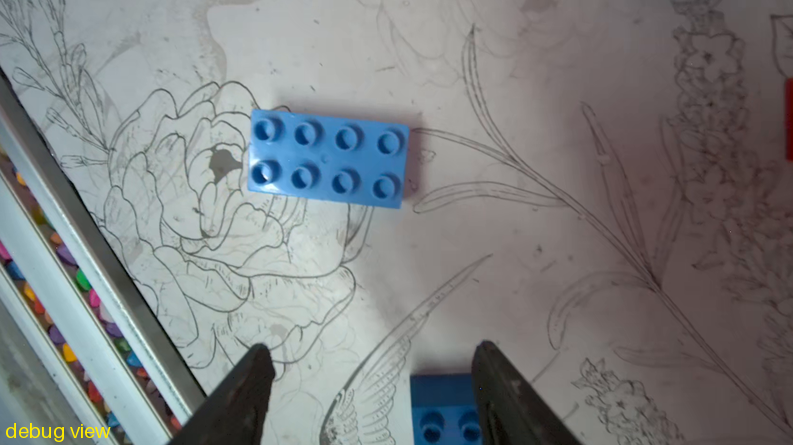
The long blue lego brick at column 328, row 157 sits 12.7cm from the camera.
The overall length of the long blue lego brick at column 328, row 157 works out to 6.3cm.
